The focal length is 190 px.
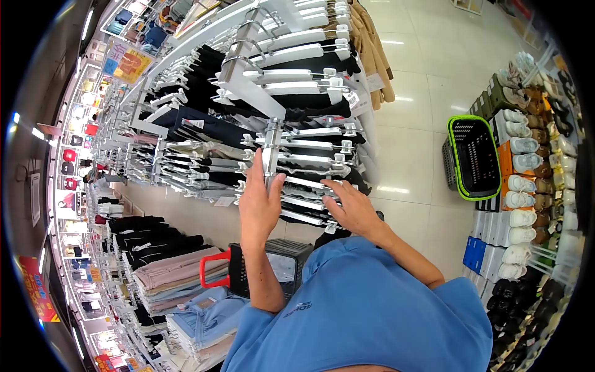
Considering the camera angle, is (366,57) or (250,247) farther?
(366,57)

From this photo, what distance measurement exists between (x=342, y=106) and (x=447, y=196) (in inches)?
56.69

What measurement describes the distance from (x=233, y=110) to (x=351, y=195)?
343 millimetres

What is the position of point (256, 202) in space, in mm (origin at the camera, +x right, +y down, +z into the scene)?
(-71, 27, 318)

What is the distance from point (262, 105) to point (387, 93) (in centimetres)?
51.5

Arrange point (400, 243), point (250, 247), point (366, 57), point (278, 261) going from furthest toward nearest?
point (278, 261) → point (366, 57) → point (400, 243) → point (250, 247)

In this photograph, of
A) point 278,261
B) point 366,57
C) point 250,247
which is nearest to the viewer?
point 250,247

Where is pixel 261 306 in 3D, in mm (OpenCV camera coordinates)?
(-83, 266, 359)

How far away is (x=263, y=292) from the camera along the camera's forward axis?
1.147 ft

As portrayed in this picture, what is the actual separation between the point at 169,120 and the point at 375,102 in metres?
0.806

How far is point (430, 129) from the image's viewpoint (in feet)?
4.149

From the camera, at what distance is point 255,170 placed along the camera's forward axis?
34.2 centimetres

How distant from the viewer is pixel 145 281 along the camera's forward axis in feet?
2.818

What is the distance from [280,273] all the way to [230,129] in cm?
115.6

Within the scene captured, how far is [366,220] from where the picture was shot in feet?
1.198

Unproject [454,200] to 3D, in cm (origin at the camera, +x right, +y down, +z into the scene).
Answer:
(129.3, 11.0, 118.1)

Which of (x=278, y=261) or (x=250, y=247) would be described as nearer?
(x=250, y=247)

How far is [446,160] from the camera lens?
42.43 inches

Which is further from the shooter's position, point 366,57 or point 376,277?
point 366,57

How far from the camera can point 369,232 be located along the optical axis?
0.361m

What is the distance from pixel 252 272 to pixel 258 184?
0.554 feet

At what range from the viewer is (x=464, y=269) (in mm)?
1009

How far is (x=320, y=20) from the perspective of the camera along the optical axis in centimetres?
29.2
